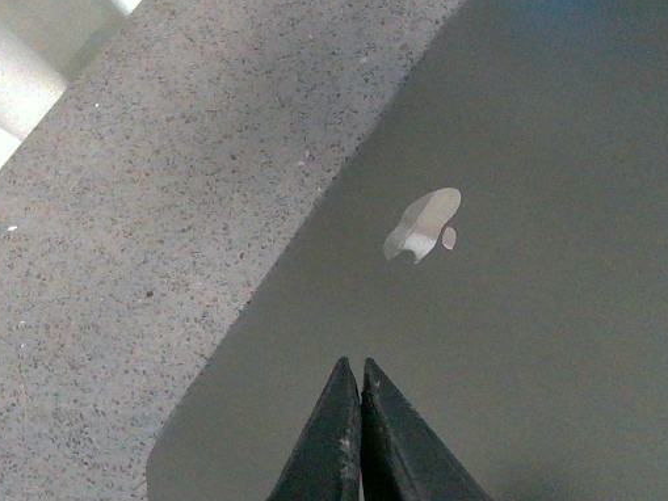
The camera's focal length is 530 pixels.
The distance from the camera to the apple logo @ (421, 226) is 0.26 metres.
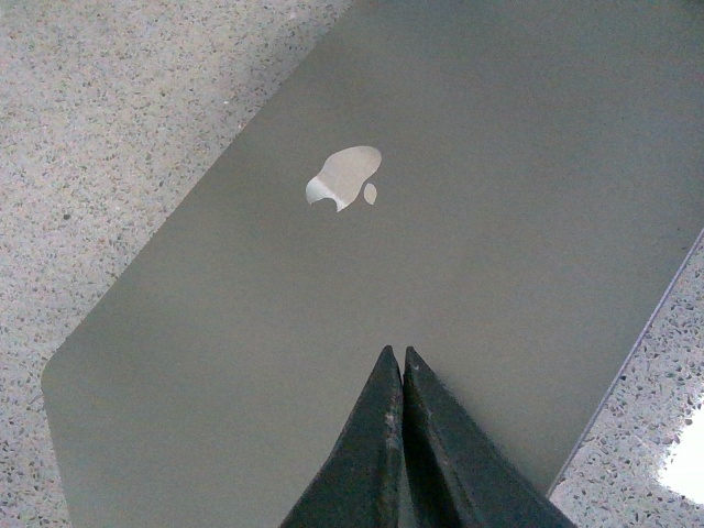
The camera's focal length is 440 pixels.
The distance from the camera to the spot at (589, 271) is 0.11 metres.
